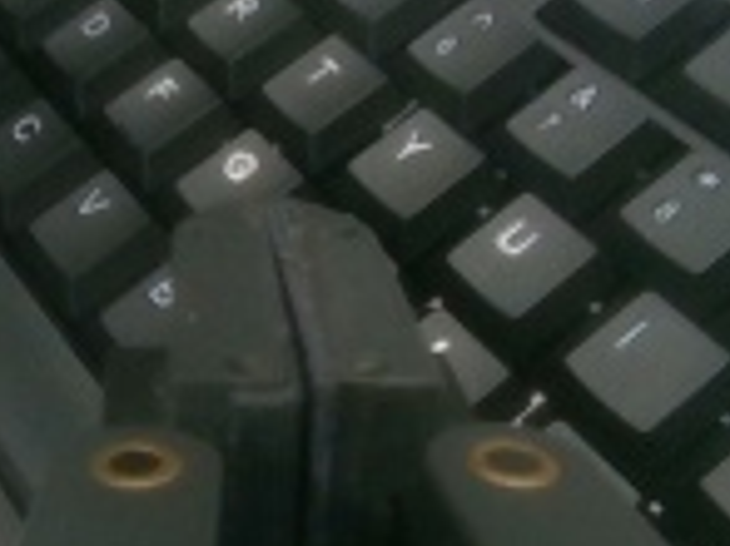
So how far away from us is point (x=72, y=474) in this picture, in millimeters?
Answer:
about 63 mm
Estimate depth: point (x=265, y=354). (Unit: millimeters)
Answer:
about 77 mm
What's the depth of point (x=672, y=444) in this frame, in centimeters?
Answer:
about 12.6 cm
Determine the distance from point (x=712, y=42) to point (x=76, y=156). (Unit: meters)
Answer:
about 0.089 m
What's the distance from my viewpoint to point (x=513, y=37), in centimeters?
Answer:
about 15.4 cm
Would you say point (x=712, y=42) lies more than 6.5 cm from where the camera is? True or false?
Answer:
true
